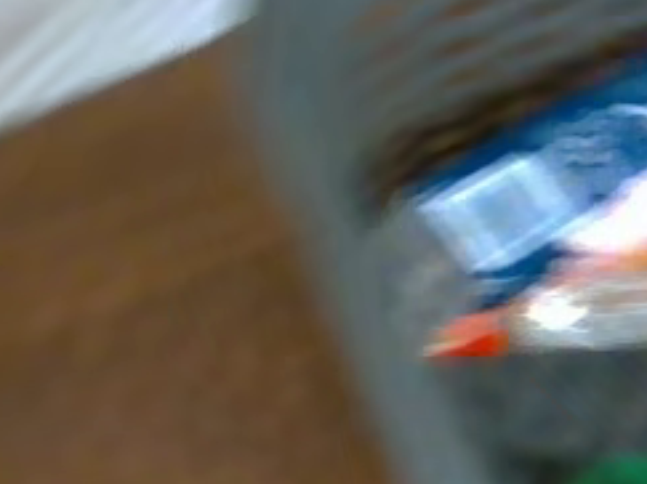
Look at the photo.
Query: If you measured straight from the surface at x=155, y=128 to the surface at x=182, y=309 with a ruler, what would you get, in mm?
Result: Straight line: 124 millimetres.
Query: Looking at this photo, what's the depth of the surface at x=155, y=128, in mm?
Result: Maybe 559 millimetres.
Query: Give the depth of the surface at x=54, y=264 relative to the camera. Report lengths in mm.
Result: The camera is 528 millimetres from the surface at x=54, y=264.
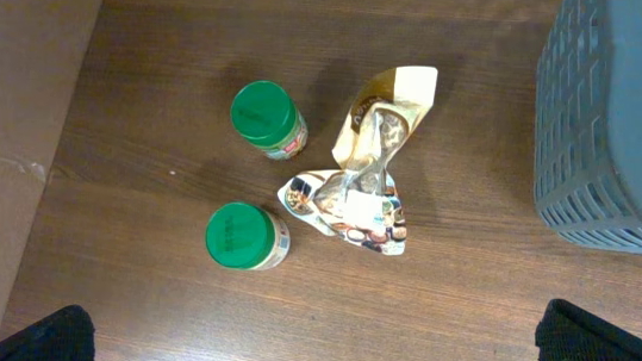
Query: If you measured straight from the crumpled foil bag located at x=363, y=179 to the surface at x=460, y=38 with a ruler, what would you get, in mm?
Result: Straight line: 224 millimetres.
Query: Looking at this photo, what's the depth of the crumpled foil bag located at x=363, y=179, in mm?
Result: Maybe 405 millimetres.
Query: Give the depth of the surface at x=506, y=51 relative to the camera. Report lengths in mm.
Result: The camera is 454 millimetres from the surface at x=506, y=51.
